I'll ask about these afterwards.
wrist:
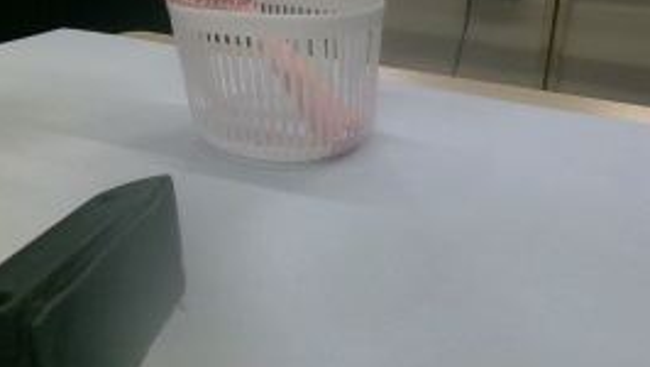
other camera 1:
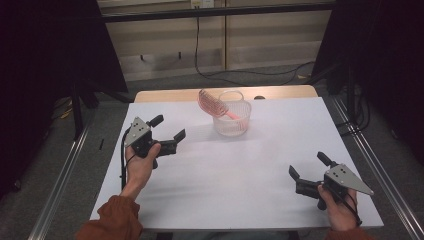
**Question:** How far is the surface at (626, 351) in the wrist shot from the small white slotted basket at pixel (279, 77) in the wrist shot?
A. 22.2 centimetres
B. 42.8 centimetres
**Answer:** A

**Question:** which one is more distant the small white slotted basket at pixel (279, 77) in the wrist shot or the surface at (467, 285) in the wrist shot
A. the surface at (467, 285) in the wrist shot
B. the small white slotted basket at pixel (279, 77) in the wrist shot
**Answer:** B

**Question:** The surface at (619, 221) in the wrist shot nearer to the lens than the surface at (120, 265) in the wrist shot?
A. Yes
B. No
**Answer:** B

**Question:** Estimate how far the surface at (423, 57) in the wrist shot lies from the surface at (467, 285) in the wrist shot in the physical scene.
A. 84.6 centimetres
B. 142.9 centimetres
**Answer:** B

